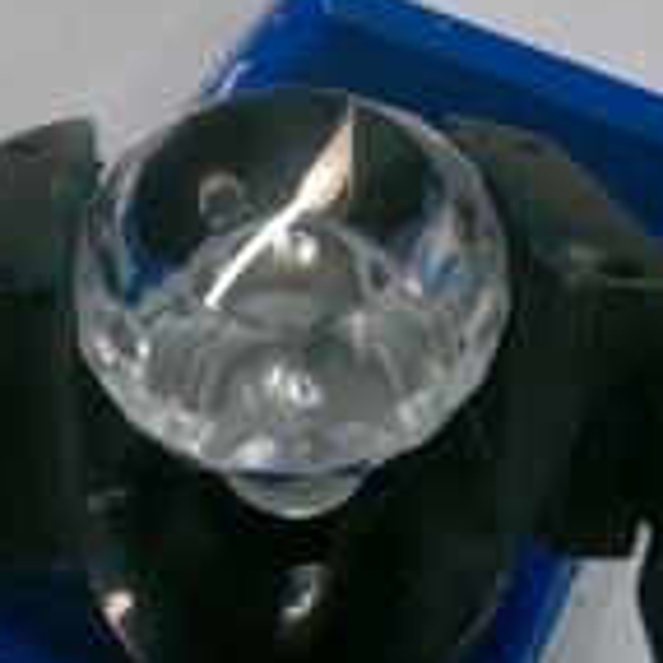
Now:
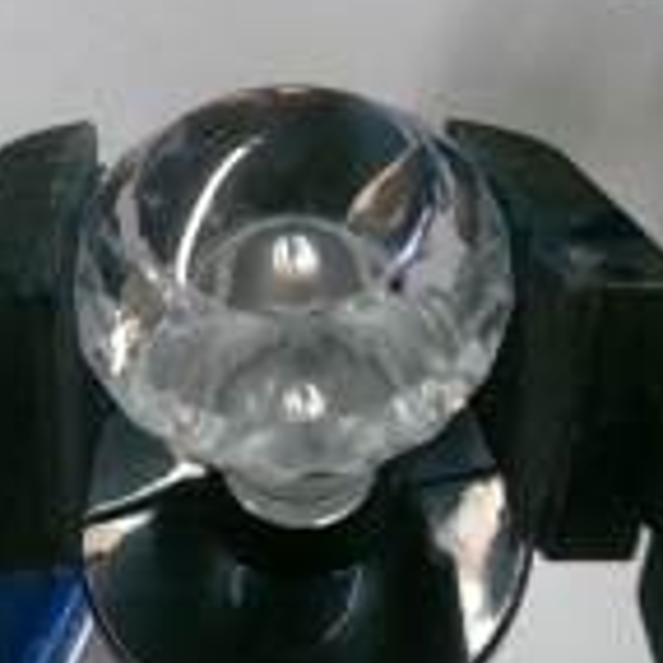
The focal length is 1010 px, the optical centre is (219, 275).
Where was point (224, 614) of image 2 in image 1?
moved
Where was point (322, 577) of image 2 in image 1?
moved
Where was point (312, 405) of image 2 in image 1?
moved
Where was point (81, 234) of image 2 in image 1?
on the gripper
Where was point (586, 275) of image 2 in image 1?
on the gripper
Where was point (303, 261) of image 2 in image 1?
moved
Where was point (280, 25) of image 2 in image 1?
out of view
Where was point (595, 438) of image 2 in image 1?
on the gripper
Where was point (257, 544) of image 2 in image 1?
on the gripper
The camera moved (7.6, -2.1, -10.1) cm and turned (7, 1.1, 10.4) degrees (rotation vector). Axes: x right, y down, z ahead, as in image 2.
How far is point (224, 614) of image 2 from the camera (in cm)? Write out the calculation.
In image 1: it moved, so can't triangulate
Depth by eye ~ 10.0 cm
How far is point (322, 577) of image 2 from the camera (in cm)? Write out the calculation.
In image 1: it moved, so can't triangulate
Depth by eye ~ 10.2 cm
